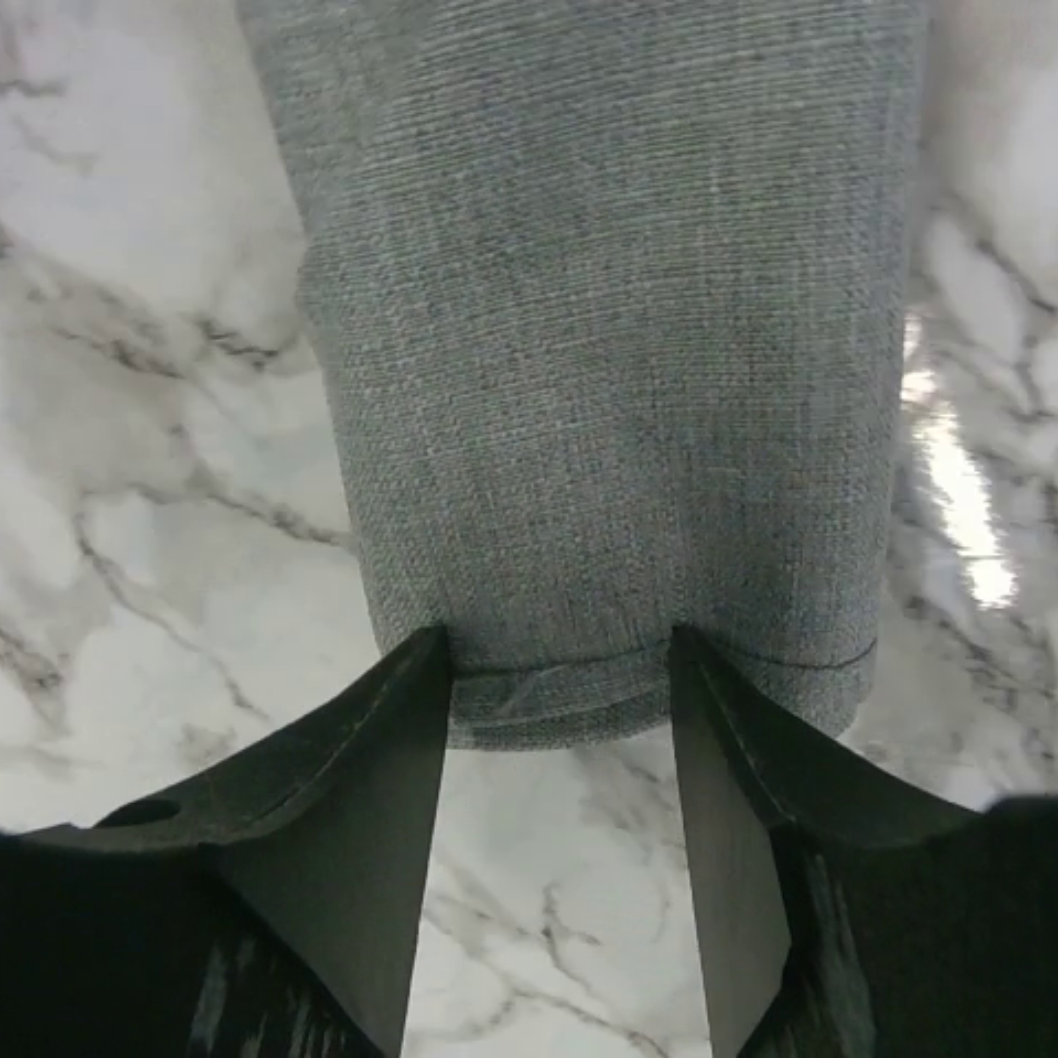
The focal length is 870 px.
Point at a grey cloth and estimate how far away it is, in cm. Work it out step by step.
Pixel: (602, 270)
Edge pixels: (327, 373), (898, 373)
Apparent span = 898 - 327 = 571 px
True span ≈ 8.6 cm
Distance = focal length × true span / apparent span = 870 × 8.6 / 571 = 13.1 cm
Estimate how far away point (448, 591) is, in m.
0.146
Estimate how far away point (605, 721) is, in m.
0.157
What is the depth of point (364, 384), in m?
0.133
